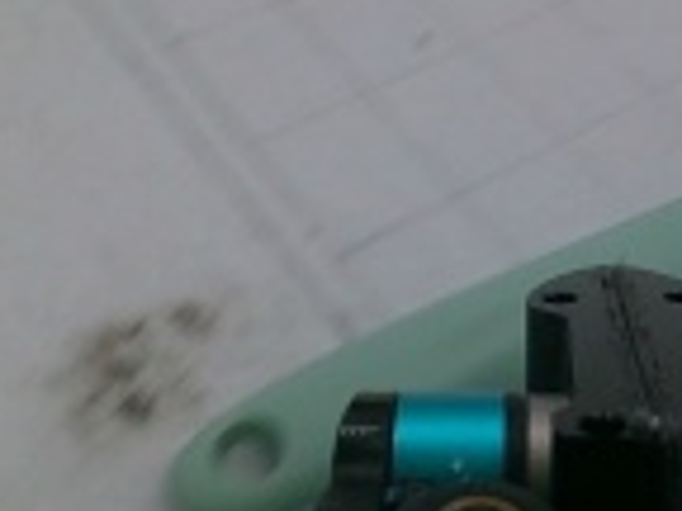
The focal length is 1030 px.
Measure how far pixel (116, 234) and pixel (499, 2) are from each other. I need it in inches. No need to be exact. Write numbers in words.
Three inches.
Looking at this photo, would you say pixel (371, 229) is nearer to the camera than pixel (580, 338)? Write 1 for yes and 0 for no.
0
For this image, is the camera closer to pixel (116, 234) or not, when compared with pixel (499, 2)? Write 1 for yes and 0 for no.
1
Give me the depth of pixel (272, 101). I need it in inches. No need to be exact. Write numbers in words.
Six inches.
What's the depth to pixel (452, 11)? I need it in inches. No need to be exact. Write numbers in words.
Seven inches.
